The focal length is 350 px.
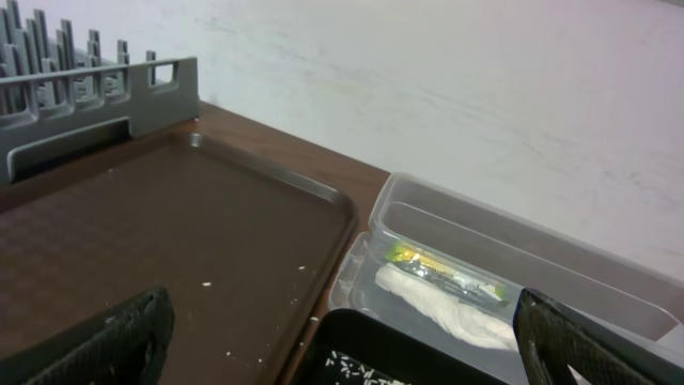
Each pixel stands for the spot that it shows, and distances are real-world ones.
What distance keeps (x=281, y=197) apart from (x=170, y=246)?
15.8 centimetres

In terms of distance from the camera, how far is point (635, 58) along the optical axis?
458 millimetres

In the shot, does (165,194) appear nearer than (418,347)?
No

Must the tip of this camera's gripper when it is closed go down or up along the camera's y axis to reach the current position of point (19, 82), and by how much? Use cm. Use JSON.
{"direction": "up", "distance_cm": 13.7}

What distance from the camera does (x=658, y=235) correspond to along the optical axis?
53.4 cm

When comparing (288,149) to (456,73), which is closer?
(456,73)

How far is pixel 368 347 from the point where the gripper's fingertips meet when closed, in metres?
0.203

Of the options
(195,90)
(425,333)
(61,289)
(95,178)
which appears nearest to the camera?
(61,289)

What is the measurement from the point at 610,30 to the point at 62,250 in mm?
670

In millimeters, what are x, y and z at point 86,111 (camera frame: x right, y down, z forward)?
(-293, -92, 398)

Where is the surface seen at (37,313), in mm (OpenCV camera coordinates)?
(-211, 86, 241)

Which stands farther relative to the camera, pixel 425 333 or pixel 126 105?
pixel 126 105

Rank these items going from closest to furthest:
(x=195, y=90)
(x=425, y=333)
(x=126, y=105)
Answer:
(x=425, y=333), (x=126, y=105), (x=195, y=90)

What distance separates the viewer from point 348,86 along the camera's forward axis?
0.578 metres

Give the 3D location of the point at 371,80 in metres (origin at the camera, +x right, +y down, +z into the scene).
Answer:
(0.053, -0.180, 0.565)

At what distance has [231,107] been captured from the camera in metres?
0.652

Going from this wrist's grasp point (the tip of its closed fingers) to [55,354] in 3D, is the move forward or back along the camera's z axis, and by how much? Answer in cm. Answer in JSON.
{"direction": "back", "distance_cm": 3.5}

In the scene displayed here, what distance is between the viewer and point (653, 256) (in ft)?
1.796

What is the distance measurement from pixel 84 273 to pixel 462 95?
51.9cm

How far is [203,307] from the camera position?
282 millimetres

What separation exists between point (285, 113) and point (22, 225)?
409mm

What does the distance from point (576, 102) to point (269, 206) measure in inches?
18.00

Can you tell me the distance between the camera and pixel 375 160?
0.616 m

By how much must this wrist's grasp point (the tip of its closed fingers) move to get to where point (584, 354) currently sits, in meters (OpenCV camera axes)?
(0.050, -0.002, -0.026)

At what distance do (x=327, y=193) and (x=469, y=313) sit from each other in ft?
0.777

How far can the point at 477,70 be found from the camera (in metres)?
0.517

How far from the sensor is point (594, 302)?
36.2 cm
